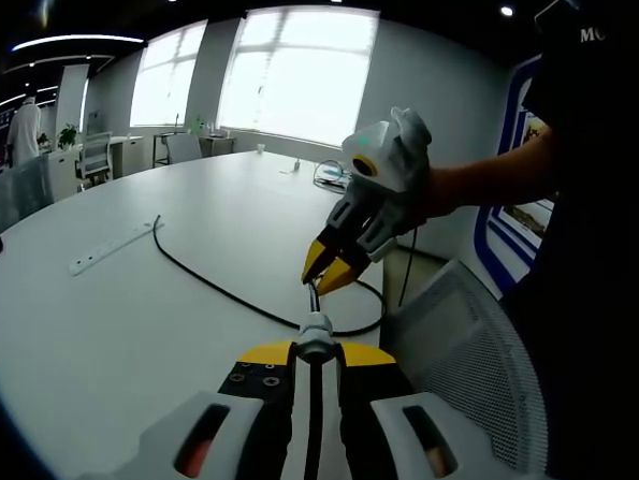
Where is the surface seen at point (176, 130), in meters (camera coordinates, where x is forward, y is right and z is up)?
(2.606, -2.120, 1.641)

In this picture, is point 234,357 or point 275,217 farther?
point 275,217

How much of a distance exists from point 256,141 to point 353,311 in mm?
2515

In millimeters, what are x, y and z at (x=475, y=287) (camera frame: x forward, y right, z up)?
(270, 227, -68)

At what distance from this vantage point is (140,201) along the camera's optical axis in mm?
593

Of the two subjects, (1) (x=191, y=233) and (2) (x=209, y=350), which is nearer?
(2) (x=209, y=350)

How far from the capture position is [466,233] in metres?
2.097

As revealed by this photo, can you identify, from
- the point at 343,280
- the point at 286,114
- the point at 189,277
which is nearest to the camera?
the point at 343,280

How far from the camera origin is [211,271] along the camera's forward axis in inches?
15.94

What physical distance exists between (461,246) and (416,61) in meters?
2.018

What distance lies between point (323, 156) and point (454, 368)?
7.637ft

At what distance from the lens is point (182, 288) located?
13.46 inches

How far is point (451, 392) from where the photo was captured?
21.0cm

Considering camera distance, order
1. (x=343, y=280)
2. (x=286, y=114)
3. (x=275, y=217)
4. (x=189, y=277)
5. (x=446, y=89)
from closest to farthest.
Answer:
(x=343, y=280)
(x=189, y=277)
(x=275, y=217)
(x=446, y=89)
(x=286, y=114)

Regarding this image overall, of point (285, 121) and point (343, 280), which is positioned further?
point (285, 121)

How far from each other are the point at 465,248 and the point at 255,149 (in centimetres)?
261.0

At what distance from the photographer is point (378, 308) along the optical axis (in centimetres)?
41.7

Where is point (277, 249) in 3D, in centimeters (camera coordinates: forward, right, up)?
(53.0, -9.9, -2.3)

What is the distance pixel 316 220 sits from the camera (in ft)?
2.456

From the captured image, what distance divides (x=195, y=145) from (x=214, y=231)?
4.544 feet

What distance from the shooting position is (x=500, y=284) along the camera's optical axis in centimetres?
137.0

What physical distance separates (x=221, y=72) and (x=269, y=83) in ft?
2.425

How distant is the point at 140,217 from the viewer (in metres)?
0.505
